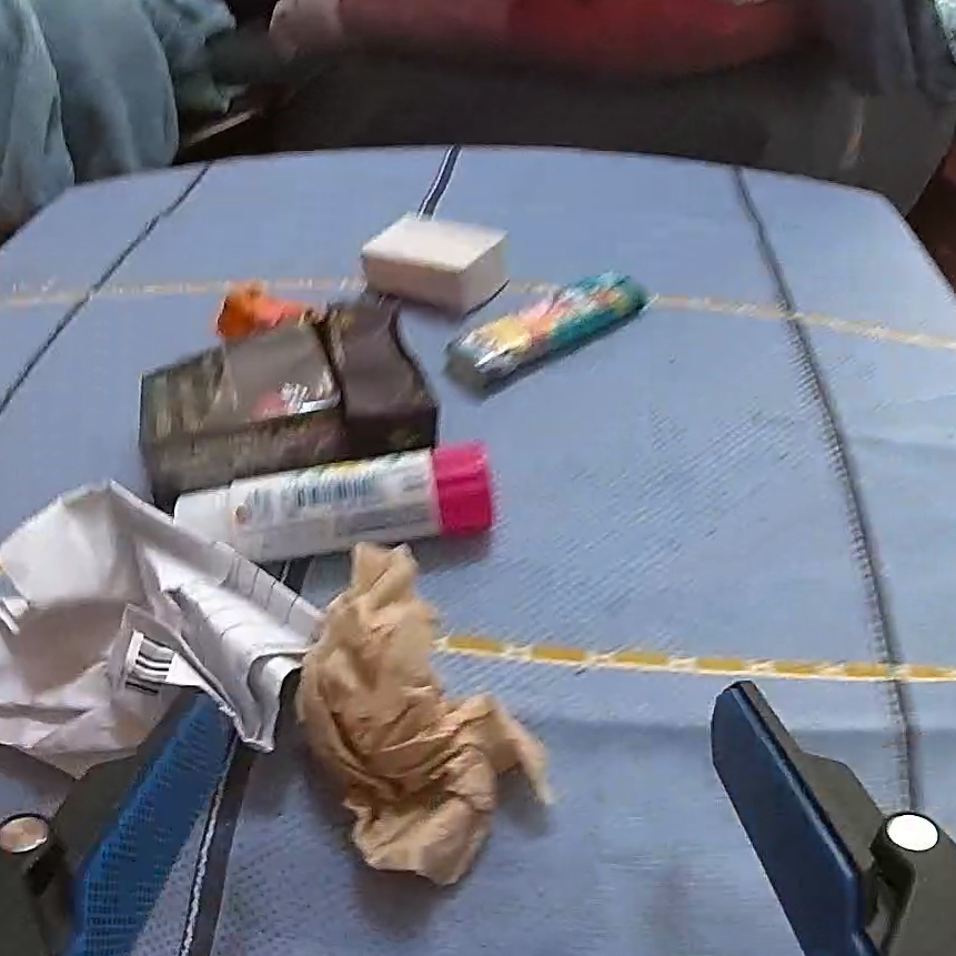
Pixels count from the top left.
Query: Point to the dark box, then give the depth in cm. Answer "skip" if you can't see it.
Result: 284,399, 19.2 centimetres
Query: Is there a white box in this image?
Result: Yes.
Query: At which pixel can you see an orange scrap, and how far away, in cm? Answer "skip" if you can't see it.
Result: 251,309, 22.6 centimetres
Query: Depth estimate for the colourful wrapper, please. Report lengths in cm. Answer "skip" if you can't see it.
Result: 22.8 centimetres.
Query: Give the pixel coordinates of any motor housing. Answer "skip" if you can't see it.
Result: skip
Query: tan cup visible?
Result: No.
